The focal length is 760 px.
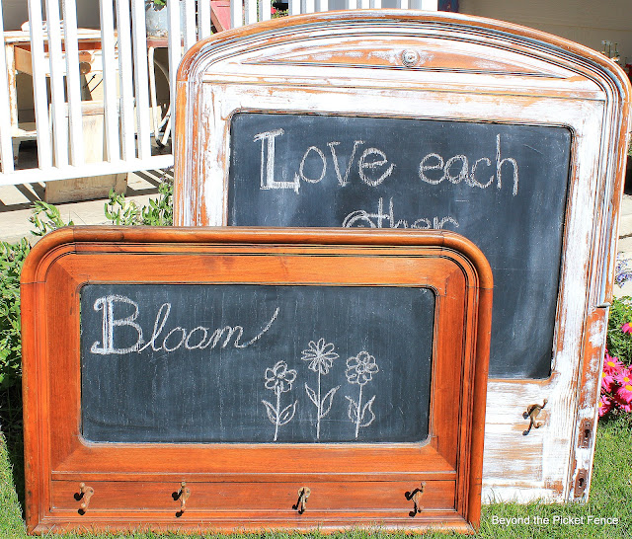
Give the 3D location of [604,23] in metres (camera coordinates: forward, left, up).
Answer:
(7.29, -2.76, 2.36)

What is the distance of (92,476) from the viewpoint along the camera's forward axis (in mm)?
2049

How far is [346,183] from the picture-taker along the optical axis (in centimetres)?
225

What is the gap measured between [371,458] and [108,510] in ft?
2.42

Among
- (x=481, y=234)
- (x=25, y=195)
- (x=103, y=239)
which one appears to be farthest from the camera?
(x=25, y=195)

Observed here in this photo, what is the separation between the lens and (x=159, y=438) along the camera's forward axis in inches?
81.4

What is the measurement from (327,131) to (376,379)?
2.38ft

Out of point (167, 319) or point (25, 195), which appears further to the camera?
point (25, 195)

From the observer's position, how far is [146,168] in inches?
185

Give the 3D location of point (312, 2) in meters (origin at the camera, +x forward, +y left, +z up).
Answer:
(4.23, 0.02, 1.48)

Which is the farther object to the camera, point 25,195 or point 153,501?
point 25,195

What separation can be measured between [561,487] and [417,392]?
690mm

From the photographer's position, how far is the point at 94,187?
4.98m

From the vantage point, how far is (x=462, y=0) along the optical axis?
8773mm

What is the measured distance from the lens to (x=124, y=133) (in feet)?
15.0

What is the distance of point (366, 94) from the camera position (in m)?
2.19

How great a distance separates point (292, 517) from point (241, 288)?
2.18ft

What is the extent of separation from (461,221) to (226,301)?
0.76 metres

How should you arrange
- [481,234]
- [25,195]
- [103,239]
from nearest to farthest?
1. [103,239]
2. [481,234]
3. [25,195]

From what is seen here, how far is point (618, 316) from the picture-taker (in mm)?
3379

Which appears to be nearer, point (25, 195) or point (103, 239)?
point (103, 239)

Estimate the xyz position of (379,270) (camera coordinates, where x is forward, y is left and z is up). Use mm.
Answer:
(2012, -168, -4)

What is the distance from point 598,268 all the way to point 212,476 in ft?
4.21
